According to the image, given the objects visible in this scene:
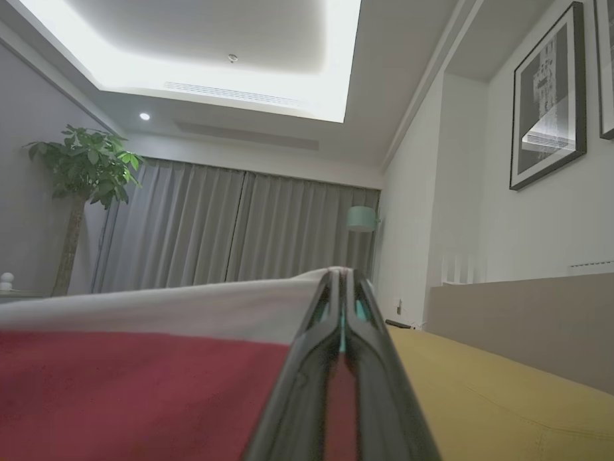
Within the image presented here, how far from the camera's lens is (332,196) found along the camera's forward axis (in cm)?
380.1

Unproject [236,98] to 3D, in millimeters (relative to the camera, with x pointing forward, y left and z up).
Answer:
(3045, 612, 1158)

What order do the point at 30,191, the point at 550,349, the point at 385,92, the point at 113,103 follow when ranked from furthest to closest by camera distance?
1. the point at 113,103
2. the point at 30,191
3. the point at 385,92
4. the point at 550,349

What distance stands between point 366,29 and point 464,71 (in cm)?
66.9

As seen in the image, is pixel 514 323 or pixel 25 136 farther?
pixel 25 136

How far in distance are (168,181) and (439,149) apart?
3.085 meters

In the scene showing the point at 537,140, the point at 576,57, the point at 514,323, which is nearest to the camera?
the point at 514,323

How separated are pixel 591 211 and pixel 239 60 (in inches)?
98.94

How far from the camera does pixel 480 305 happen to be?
3.576 feet

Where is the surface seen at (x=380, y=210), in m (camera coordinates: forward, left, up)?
(3.511, -0.798, 0.219)

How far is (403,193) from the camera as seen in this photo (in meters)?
2.530

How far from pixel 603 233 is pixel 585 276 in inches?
15.30

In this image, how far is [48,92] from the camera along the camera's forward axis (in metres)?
2.940

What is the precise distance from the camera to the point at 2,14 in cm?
241.6

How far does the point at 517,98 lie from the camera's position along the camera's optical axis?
1.456 meters

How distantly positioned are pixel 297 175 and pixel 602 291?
337.3 centimetres

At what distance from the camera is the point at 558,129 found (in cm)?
112.6

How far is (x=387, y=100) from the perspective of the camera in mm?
2651

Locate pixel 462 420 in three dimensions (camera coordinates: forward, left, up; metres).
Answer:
(0.493, -0.255, -0.314)

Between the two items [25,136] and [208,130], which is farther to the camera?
[208,130]

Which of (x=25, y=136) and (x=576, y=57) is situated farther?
(x=25, y=136)

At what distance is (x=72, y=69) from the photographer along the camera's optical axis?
2959 millimetres

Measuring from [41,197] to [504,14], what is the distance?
3543 millimetres
